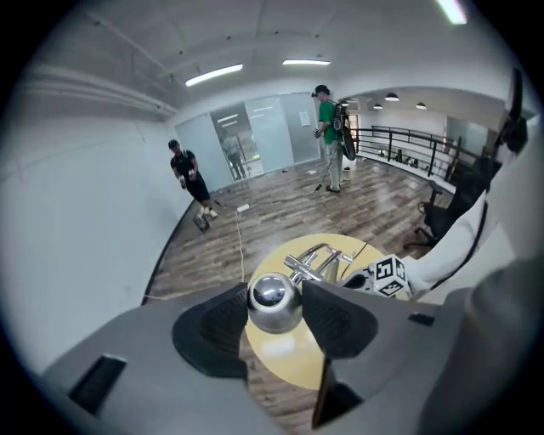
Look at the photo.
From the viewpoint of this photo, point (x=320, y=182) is 2.80 meters away.
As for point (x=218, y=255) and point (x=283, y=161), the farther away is point (x=283, y=161).
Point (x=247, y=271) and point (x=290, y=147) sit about 4.08 meters from each other.
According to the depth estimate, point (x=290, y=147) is 4.00 meters from the camera.
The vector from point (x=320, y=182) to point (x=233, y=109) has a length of 3.32 meters.
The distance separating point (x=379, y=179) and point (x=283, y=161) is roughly 2.98 meters.
